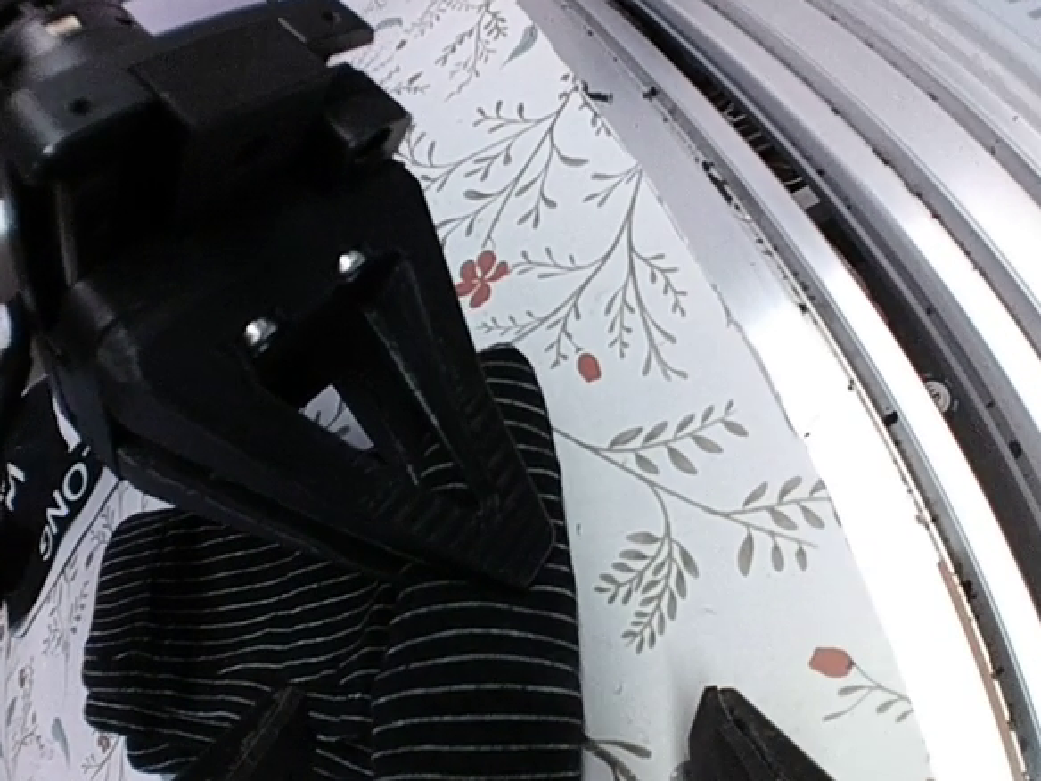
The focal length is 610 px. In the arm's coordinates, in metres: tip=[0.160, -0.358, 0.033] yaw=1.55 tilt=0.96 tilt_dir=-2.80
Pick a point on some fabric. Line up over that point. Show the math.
Fabric: at (437, 678)
Where the gripper would land: (520, 720)
Error right in the picture ≈ -0.012 m
Error up in the picture ≈ 0.008 m
Picture right, in the arm's axes = (cos(yaw), sin(yaw)) = (cos(1.55), sin(1.55)) = (0.021, 1.000)
Picture up, in the arm's axes = (-sin(yaw), cos(yaw)) = (-1.000, 0.021)
Move = error right * picture right + error up * picture up = -0.012 * (0.021, 1.000) + 0.008 * (-1.000, 0.021) = (-0.008, -0.012) m
Goal = tip + move = (0.160, -0.358) + (-0.008, -0.012) = (0.152, -0.370) m
Length of the move = sqrt((-0.008)^2 + (-0.012)^2) = 0.014 m
Already lined up (within 0.02 m)? 0.014 < 0.02, so yes
